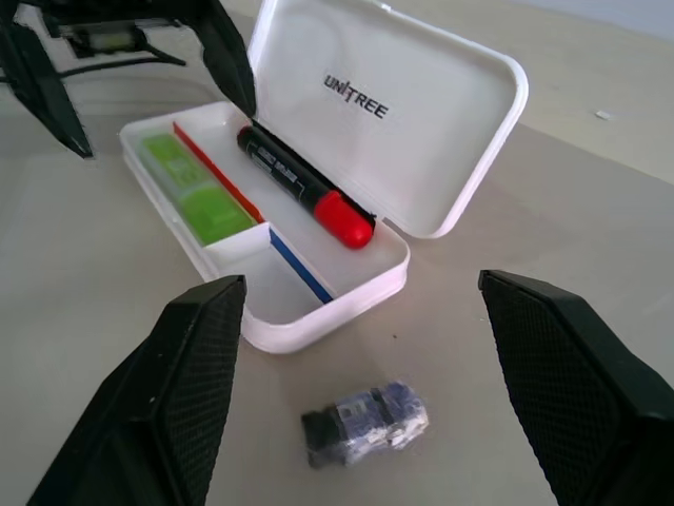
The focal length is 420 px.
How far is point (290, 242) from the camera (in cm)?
22.3
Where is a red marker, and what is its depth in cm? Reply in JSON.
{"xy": [300, 183], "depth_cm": 23.5}
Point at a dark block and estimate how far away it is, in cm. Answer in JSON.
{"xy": [362, 423], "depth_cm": 14.1}
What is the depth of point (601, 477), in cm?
6.2
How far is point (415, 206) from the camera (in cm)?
20.6
